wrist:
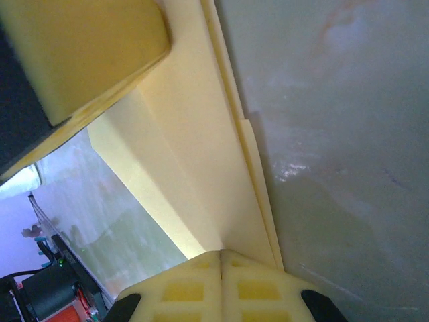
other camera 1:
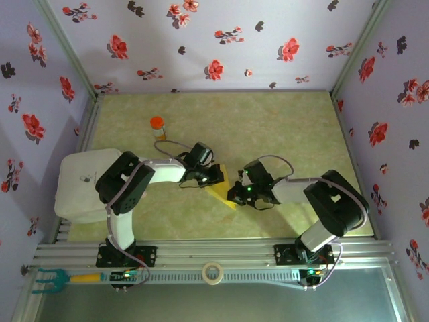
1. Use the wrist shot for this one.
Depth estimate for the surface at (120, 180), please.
Looks like 14.4 cm.
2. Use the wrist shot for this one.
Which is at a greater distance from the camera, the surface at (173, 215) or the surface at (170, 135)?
The surface at (173, 215) is more distant.
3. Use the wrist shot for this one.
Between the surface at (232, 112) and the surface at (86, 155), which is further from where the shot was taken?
That would be the surface at (86, 155).
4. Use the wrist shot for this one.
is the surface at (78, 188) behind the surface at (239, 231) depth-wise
yep
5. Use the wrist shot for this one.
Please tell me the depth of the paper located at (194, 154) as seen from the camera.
It's roughly 8.6 cm from the lens.
